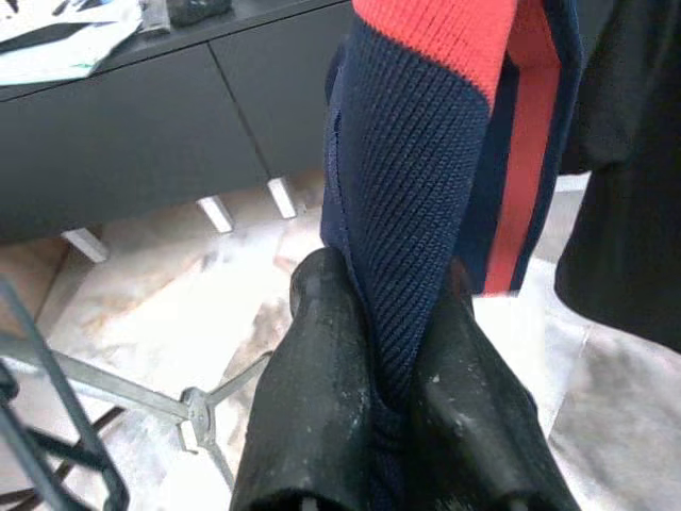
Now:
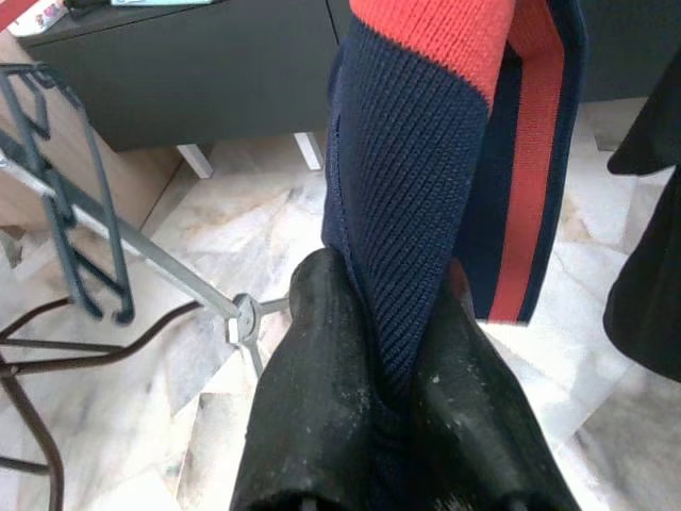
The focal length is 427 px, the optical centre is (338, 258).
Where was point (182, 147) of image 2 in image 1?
[69, 233]
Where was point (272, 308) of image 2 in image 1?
[222, 394]
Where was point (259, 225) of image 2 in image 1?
[176, 301]
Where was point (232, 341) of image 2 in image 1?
[189, 447]
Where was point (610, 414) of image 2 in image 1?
[572, 411]
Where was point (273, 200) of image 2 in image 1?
[188, 271]
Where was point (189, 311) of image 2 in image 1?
[113, 419]
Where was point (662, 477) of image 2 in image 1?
[631, 457]
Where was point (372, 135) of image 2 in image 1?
on the gripper
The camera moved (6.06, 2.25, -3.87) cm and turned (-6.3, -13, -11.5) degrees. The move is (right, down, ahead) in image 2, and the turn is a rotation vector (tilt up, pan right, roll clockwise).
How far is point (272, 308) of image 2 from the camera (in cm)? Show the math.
Same point in image 1: (222, 394)
Lens distortion: small
Corrected for the turn = (222, 394) rotated by (6.3, 13, 11.5) degrees = (304, 325)
Disparity in x = 304 - 272 = 32 px
Pixels from centre = 304 - 338 = -34 px
Depth = (focal length * move right - pixels from centre * move ahead) / disparity = (427 * 6.06 - (-34) * (-3.87)) / 32 = (2587.62 - 131.58) / 32 = 2456.04 / 32 = 76.8 cm
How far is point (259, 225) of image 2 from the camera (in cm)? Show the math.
Same point in image 1: (176, 301)
Lens distortion: small
Corrected for the turn = (176, 301) rotated by (6.3, 13, 11.5) degrees = (279, 231)
Disparity in x = 279 - 259 = 20 px
Pixels from centre = 279 - 338 = -59 px
Depth = (focal length * move right - pixels from centre * move ahead) / disparity = (427 * 6.06 - (-59) * (-3.87)) / 20 = (2587.62 - 228.33) / 20 = 2359.29 / 20 = 118.0 cm
